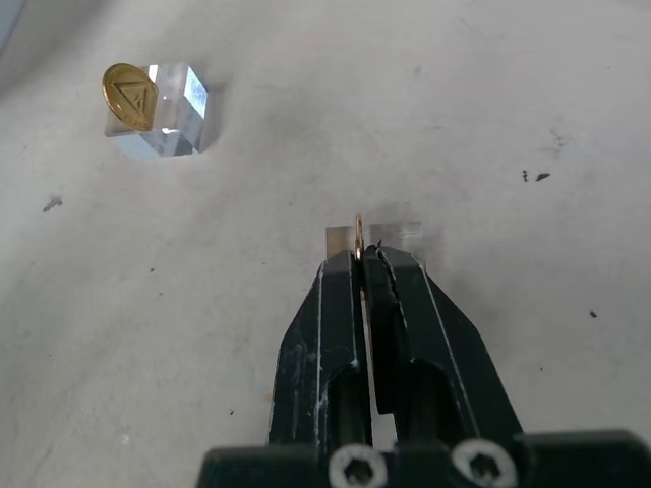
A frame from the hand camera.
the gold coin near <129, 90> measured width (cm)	2
